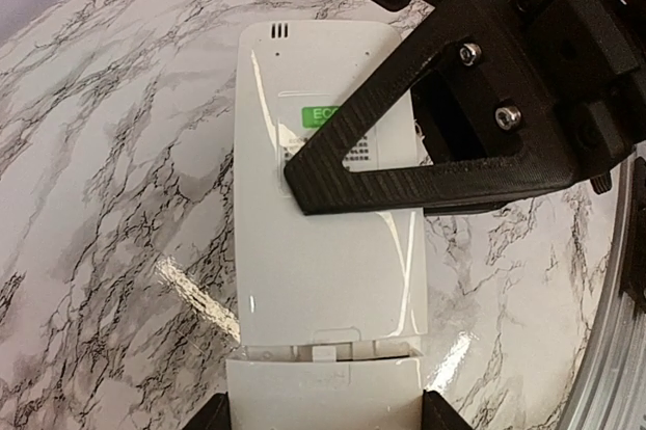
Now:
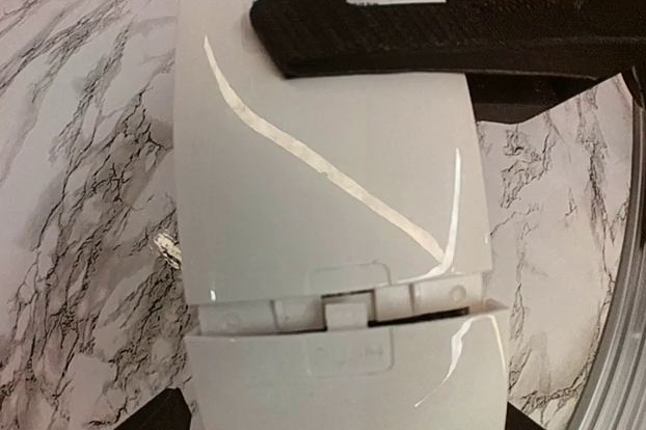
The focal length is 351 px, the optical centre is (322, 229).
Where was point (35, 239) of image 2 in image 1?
[69, 273]
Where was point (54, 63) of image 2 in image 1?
[86, 106]
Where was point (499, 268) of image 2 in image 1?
[480, 319]
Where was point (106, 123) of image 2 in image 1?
[137, 172]
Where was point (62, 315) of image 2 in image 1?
[94, 343]
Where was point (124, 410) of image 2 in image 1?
[147, 429]
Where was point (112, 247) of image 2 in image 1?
[143, 287]
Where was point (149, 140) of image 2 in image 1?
[177, 193]
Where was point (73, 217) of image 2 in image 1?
[106, 257]
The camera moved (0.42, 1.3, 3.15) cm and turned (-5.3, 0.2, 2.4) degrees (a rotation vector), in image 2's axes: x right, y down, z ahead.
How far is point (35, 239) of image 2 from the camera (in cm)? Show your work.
In image 1: (69, 273)
Lens distortion: too large to triangulate
Depth ≈ 16.7 cm
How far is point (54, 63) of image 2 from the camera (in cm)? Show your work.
In image 1: (86, 106)
Lens distortion: too large to triangulate
Depth ≈ 20.4 cm
